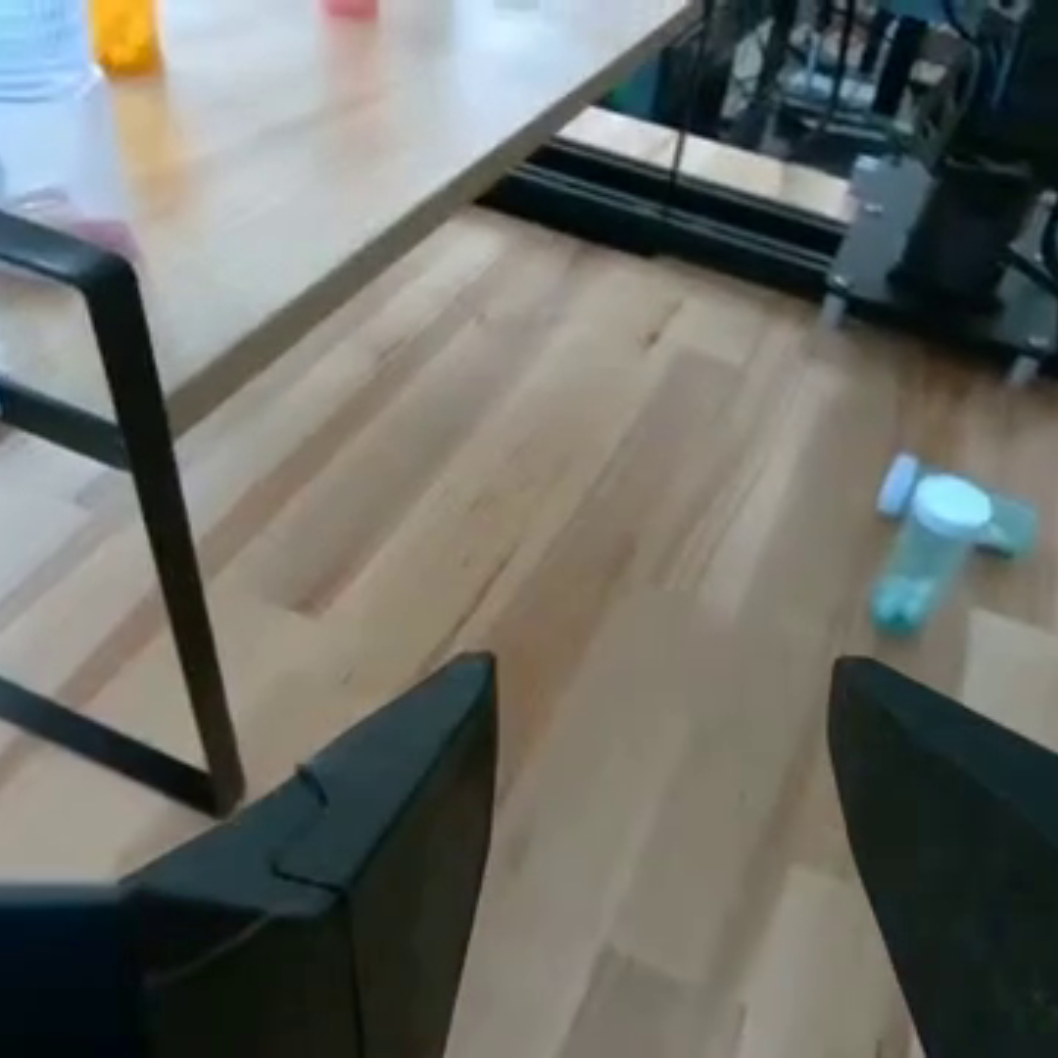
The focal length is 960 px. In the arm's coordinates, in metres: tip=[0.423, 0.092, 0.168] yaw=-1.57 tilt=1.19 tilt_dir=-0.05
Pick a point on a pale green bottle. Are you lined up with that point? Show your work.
Pale green bottle: at (930, 551)
Where the gripper would land if lowered vertically: below the picture
Error right in the picture: about 0.126 m
Error up in the picture: about 0.184 m
Picture right, in the arm's axes = (cos(yaw), sin(yaw)) = (cos(-1.57), sin(-1.57)) = (0.001, -1.000)
Picture up, in the arm's axes = (-sin(yaw), cos(yaw)) = (1.000, 0.001)
Move = error right * picture right + error up * picture up = 0.126 * (0.001, -1.000) + 0.184 * (1.000, 0.001) = (0.184, -0.126) m
Target = tip + move = (0.423, 0.092) + (0.184, -0.126) = (0.607, -0.034) m
Length of the move = sqrt(0.184^2 + (-0.126)^2) = 0.223 m
Lined up (within 0.02 m)? 0.223 >= 0.02, so no
